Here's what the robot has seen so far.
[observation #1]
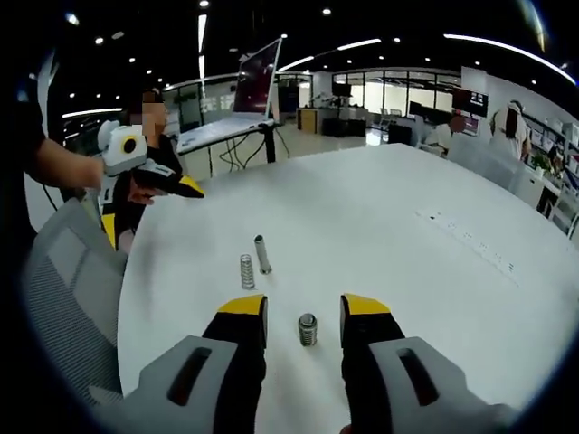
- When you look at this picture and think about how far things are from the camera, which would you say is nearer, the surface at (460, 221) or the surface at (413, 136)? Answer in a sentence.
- The closer one is the surface at (460, 221).
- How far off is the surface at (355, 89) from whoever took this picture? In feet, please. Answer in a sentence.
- Its depth is about 16.9ft.
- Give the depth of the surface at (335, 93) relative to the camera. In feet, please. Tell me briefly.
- Maybe 13.7ft.
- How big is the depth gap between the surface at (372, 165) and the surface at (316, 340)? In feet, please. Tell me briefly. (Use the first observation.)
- Close to 1.5ft.
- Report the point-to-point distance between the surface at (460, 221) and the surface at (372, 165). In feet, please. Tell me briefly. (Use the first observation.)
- roughly 1.2ft
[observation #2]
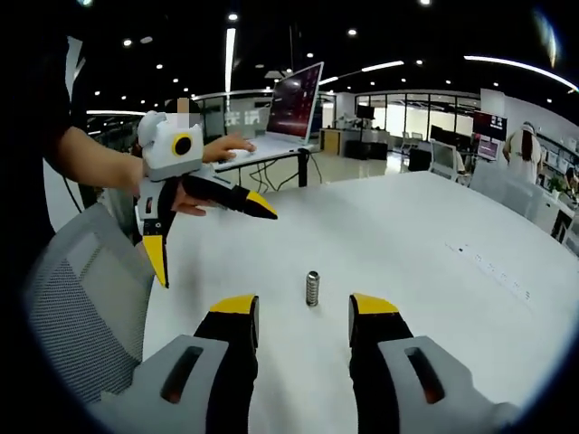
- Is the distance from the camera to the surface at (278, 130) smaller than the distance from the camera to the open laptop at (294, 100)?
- No.
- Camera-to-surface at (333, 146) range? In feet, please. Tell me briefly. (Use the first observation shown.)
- Maybe 12.7ft.
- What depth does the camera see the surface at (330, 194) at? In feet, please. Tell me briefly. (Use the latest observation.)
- Maybe 2.0ft.
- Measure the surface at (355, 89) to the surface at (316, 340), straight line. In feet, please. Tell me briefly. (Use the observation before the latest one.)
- ~22.3ft
